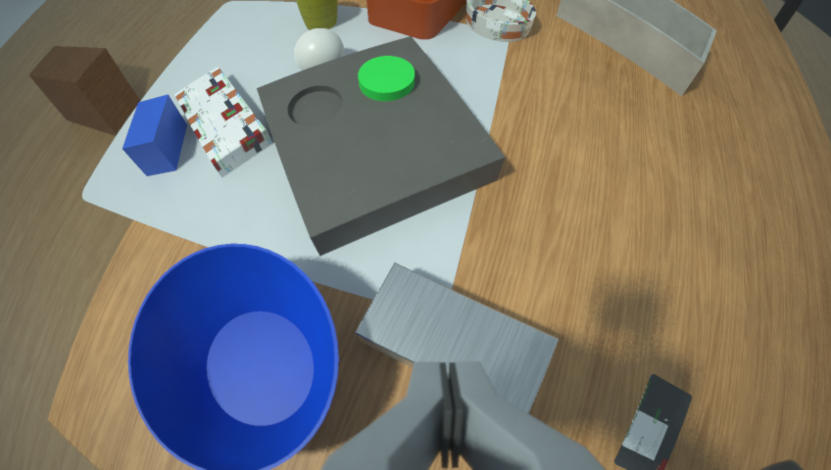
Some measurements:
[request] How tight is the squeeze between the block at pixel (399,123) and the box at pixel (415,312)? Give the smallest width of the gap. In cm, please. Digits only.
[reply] 4.5
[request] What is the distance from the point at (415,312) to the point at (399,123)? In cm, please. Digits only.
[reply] 17.0
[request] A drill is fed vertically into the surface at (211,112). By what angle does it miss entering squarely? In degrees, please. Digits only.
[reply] 0
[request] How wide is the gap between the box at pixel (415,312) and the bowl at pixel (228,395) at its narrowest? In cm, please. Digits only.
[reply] 2.0
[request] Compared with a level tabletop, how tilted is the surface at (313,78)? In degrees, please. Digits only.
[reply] 0
